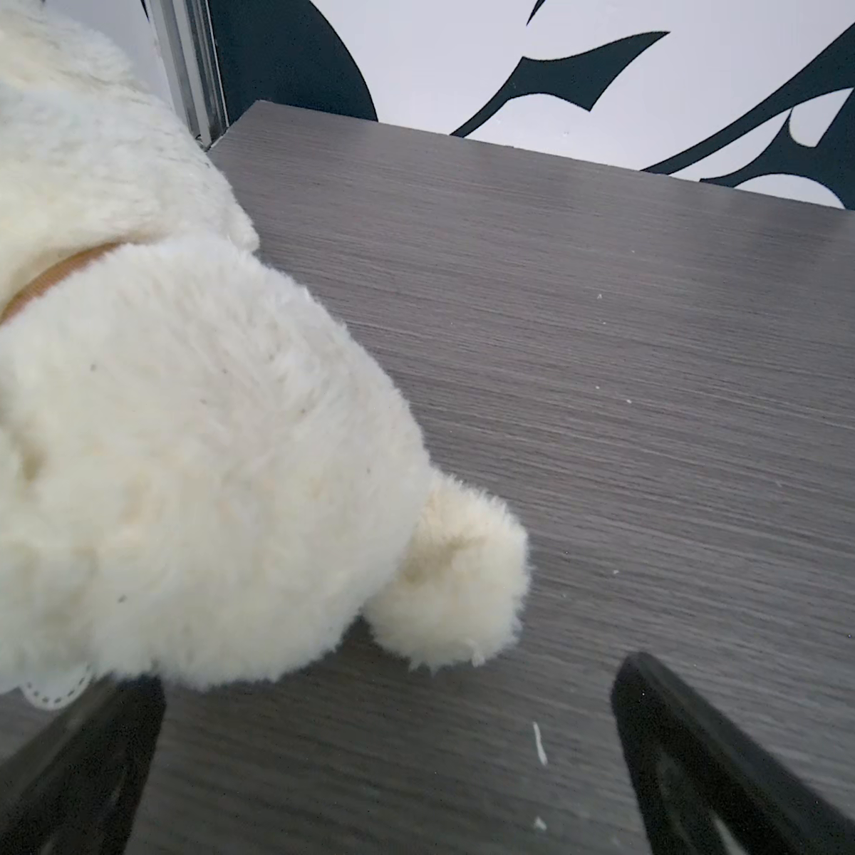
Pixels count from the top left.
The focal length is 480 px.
[request] how much further does the gripper need to advance to be level with the white plush toy
Use a full sentence.
[reply] The approach-axis offset between the TCP and the white plush toy is 1.0 centimetres.
[request] Tell me how to nudge the arm so it's aiming right at the white plush toy. Use a full sentence.
[reply] To aim the arm at the white plush toy, jog it 5.1 centimetres left and 4.7 centimetres up.
